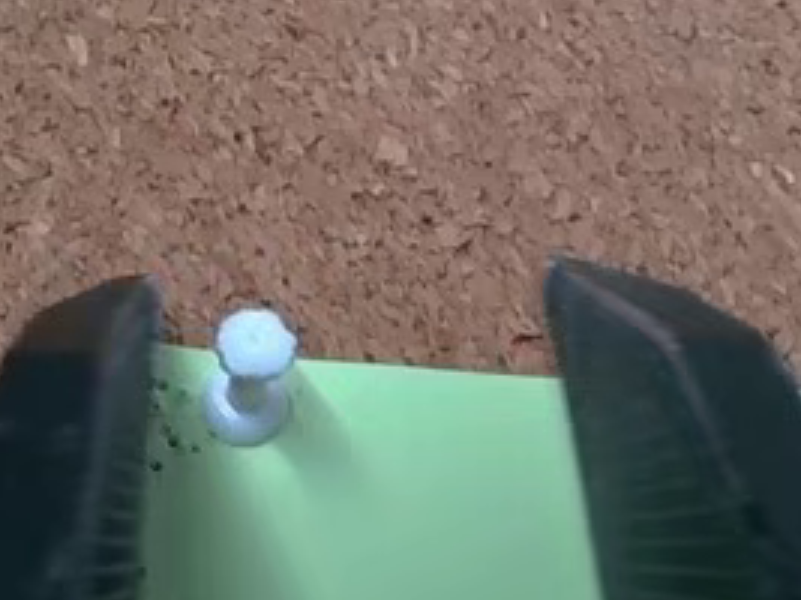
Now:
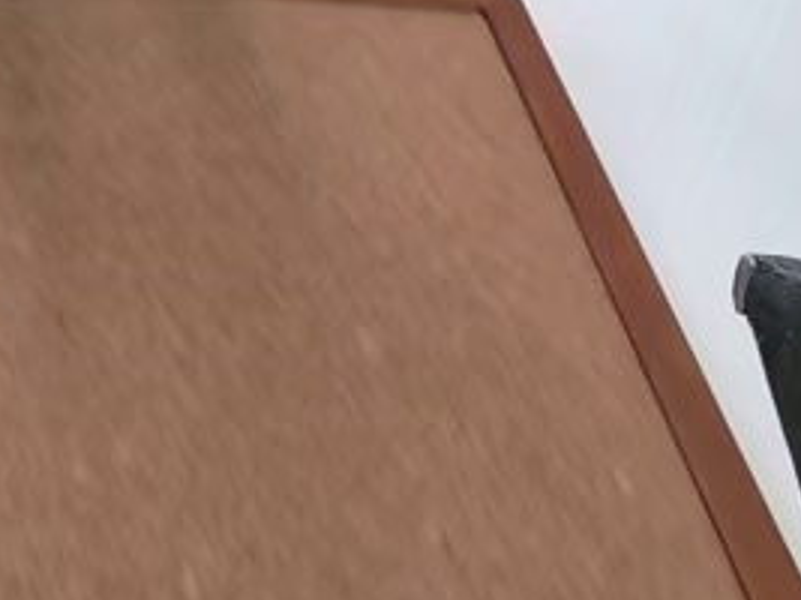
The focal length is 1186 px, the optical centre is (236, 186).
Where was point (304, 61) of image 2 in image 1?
out of view
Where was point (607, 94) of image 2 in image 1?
out of view
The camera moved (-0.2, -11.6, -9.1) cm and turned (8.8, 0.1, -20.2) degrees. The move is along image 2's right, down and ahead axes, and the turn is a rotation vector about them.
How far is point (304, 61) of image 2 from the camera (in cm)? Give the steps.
Same point in image 1: out of view, so can't triangulate
Estimated depth ≈ 40.8 cm
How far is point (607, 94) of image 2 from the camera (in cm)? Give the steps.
Same point in image 1: out of view, so can't triangulate
Estimated depth ≈ 46.7 cm
